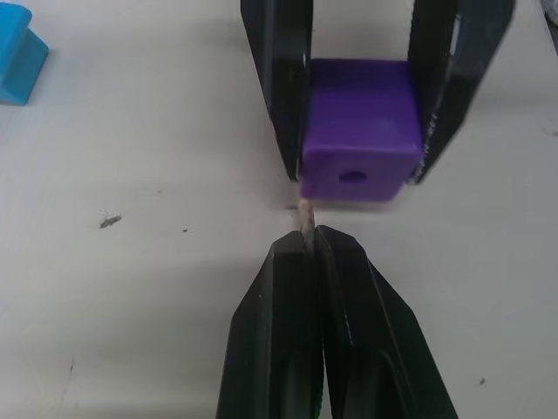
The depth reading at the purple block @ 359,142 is 78 millimeters.
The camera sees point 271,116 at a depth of 80 millimeters.
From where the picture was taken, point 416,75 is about 82 millimeters away.
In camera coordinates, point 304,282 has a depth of 69 millimeters.
